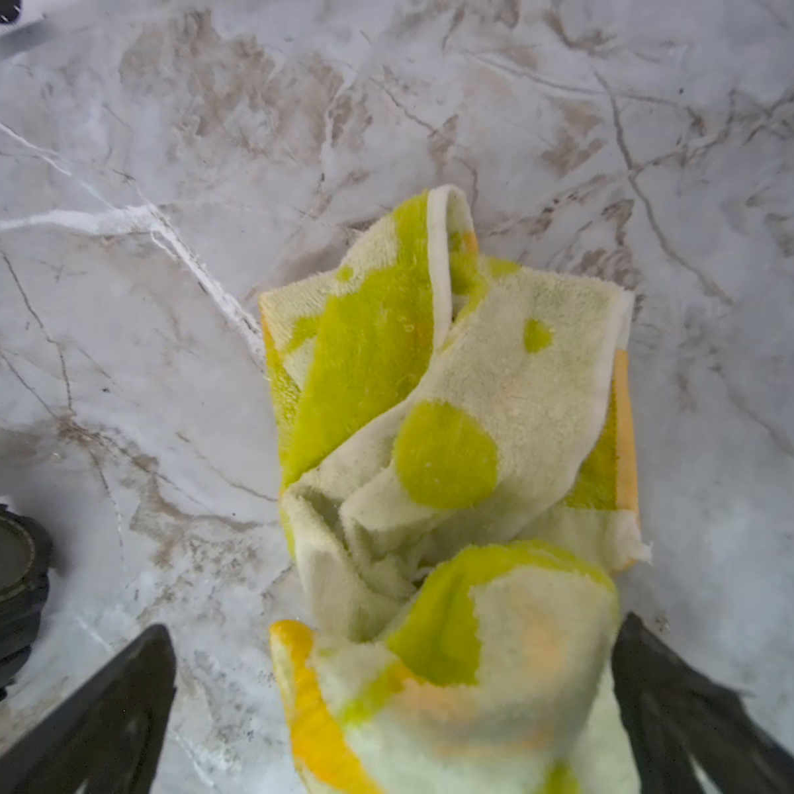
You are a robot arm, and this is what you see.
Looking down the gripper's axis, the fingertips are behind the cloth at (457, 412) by 2 in.
